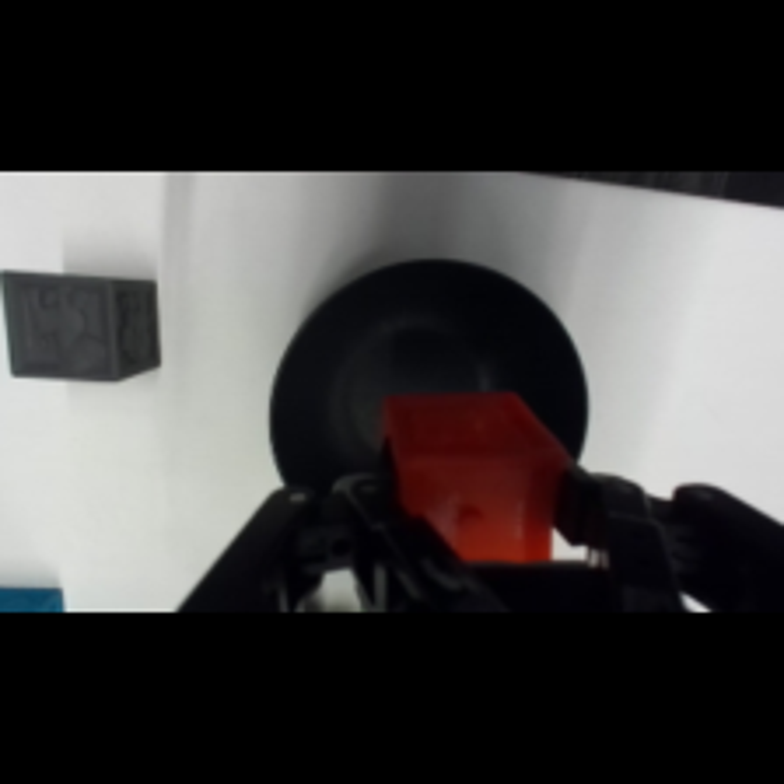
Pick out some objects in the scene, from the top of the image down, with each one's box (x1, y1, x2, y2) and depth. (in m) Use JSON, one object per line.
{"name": "black bowl", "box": [273, 262, 588, 490], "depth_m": 0.277}
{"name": "dark gray cube", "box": [0, 273, 161, 382], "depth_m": 0.219}

